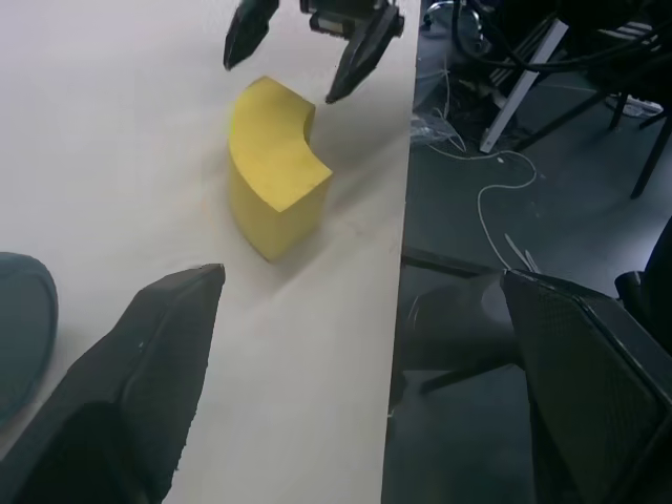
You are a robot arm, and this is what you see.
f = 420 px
Which sits closer to the camera, pixel [170, 328] or pixel [240, 260], in this frame? -> Pixel [170, 328].
I'm trying to tell which is farther from the camera, pixel [192, 207] or pixel [289, 191]. -> Pixel [192, 207].
How far does the camera sit from pixel [293, 322]? -> 0.220 m.
I'd like to know the distance between pixel [170, 328] and pixel [293, 322]. -> 0.154 m.
Please tell me the depth of pixel [240, 116] as seen from the camera. -> 0.246 m.
Tell me the distance between the camera and pixel [606, 335]. -> 0.066 m.
